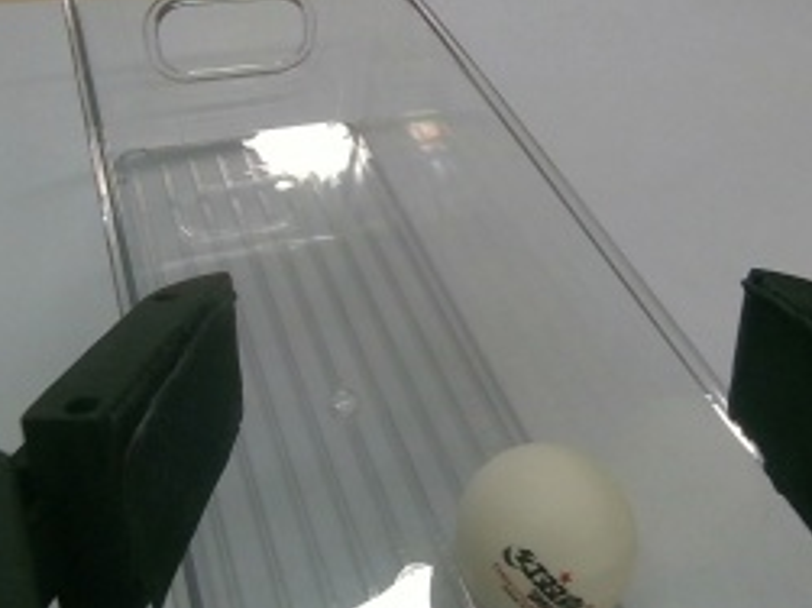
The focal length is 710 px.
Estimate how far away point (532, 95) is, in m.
0.320
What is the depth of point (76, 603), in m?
0.067
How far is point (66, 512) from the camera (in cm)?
6.4
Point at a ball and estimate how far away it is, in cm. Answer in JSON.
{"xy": [548, 535], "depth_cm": 14.3}
